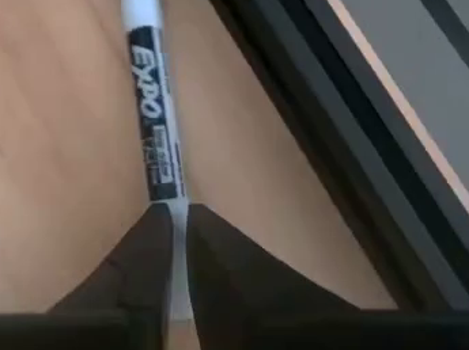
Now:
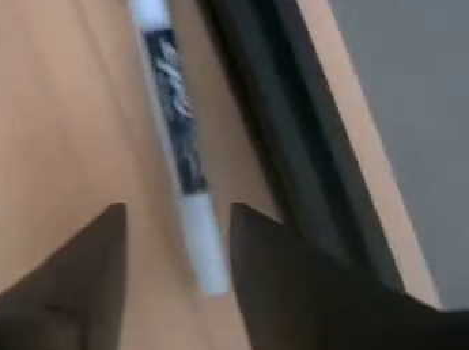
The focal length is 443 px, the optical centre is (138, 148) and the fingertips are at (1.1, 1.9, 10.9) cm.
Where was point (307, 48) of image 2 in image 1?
[335, 22]
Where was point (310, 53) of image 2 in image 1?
[339, 27]
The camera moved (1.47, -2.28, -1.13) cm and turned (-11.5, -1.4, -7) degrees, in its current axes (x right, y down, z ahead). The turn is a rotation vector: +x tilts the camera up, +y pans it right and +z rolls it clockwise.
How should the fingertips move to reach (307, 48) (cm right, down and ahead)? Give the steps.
Same point in image 1: (335, 22)
Lens distortion: small
Without the rotation = (335, 22) rotated by (11.5, 1.4, 7) degrees = (385, -54)
Parallax in y = -54 - 48 = -102 px
Pixels from centre = -54 - 148 = -202 px
Depth = (focal length * move down - pixels from centre * move ahead) / parallax = (443 * (-2.28) - (-202) * (-1.13)) / (-102) = (-1010.04 - 228.26) / (-102) = -1238.3 / (-102) = 12.1 cm
Right of the camera = (x - centre x) * depth / focal length = (307 - 138) * 12.1 / 443 = 4.6 cm
Down from the camera = (y - centre y) * depth / focal length = (48 - 148) * 12.1 / 443 = -2.7 cm
From the fingertips = (right, down, depth) - fingertips = (4.6, -2.7, 12.1) - (1.1, 1.9, 10.9) = (3.5, -4.6, 1.2) cm
Between the fingers? no
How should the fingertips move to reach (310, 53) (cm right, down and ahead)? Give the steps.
Same point in image 1: (339, 27)
Lens distortion: small
Without the rotation = (339, 27) rotated by (11.5, 1.4, 7) degrees = (388, -48)
Parallax in y = -48 - 53 = -101 px
Pixels from centre = -48 - 148 = -196 px
Depth = (focal length * move down - pixels from centre * move ahead) / parallax = (443 * (-2.28) - (-196) * (-1.13)) / (-101) = (-1010.04 - 221.48) / (-101) = -1231.52 / (-101) = 12.2 cm
Right of the camera = (x - centre x) * depth / focal length = (310 - 138) * 12.2 / 443 = 4.7 cm
Down from the camera = (y - centre y) * depth / focal length = (53 - 148) * 12.2 / 443 = -2.6 cm
From the fingertips = (right, down, depth) - fingertips = (4.7, -2.6, 12.2) - (1.1, 1.9, 10.9) = (3.6, -4.5, 1.3) cm
Between the fingers? no
